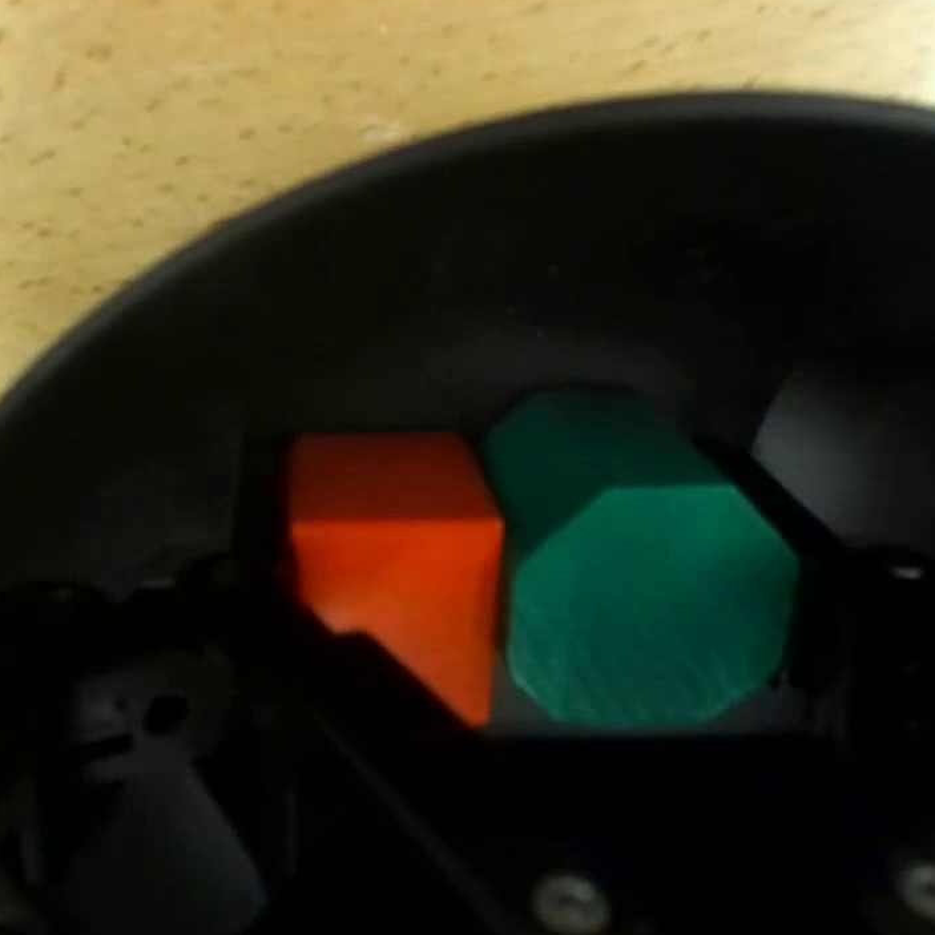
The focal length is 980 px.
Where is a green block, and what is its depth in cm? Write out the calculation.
Position in the image: (651, 565)
Endpoints: (510, 571), (783, 540)
Span in pixels = √((783 − 510)² + (571 − 540)²) = 275 px
Real span ≈ 3.6 cm
Distance from the camera = focal length × real span / span in pixels = 980 × 3.6 / 275 = 12.8 cm
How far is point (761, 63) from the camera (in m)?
0.136
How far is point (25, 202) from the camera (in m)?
0.143
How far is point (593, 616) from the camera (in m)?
0.131
